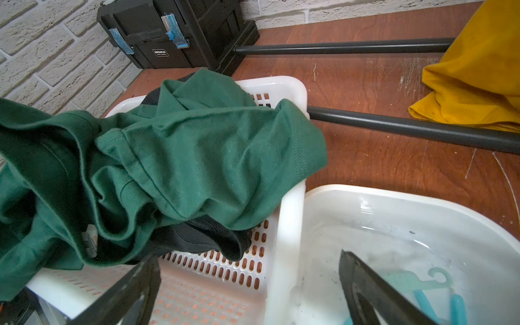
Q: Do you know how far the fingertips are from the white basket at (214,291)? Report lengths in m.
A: 0.151
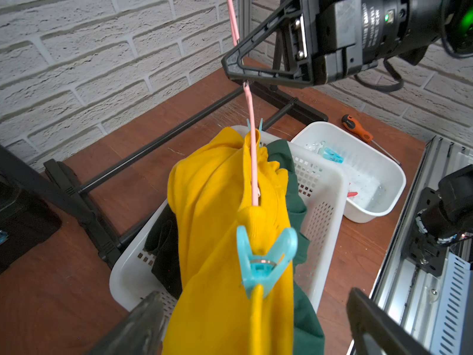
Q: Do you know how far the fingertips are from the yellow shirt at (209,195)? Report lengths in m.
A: 0.187
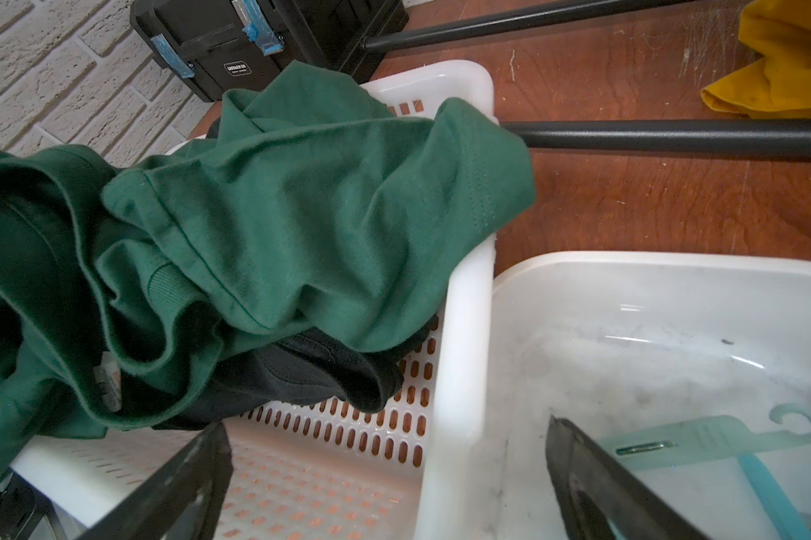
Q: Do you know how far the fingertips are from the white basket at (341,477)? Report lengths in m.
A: 0.126
